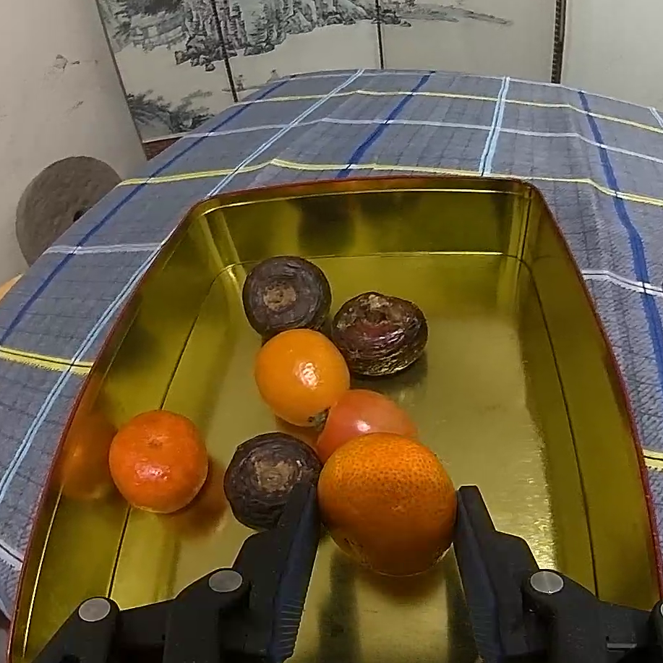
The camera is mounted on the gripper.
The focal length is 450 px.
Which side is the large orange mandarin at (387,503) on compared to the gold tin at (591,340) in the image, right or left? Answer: left
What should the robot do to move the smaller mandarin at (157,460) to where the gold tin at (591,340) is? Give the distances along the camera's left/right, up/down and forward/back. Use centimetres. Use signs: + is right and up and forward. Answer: (14.6, 4.0, 0.2)
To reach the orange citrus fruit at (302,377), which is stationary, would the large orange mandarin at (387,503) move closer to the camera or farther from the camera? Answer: farther
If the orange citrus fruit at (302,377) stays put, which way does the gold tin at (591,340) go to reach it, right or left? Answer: left
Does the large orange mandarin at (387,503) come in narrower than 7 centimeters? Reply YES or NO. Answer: YES.
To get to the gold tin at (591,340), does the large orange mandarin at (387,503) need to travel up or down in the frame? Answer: up
